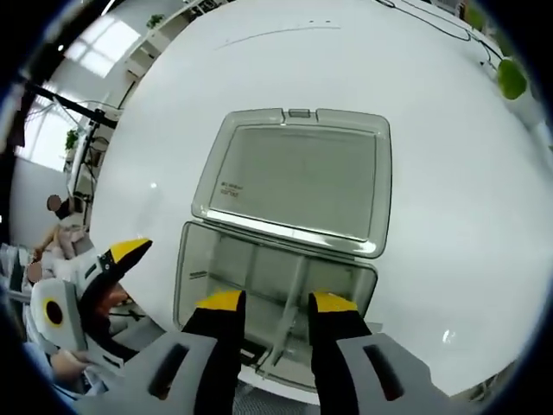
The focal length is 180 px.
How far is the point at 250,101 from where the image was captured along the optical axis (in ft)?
0.680

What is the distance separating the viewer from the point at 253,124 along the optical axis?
166mm

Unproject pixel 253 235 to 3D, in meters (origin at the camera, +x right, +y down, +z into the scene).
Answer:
(-0.019, 0.019, 0.144)

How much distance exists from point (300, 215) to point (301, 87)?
163 mm

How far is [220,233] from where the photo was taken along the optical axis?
189mm

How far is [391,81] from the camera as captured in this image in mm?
149

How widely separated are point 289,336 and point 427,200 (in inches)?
7.32

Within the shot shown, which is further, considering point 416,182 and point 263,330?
point 263,330

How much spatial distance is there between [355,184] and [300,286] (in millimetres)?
100

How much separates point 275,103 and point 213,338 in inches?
8.99

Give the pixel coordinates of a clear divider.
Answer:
(289, 304)

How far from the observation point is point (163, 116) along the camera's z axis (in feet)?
0.919

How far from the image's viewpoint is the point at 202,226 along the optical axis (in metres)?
0.154

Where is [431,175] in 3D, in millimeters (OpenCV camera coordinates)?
(150, -35, 128)

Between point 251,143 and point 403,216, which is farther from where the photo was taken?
point 251,143

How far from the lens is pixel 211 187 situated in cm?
16.6

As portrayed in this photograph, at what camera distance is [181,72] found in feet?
1.004

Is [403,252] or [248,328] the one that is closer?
[403,252]

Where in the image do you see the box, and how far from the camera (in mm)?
[194,260], 164 mm
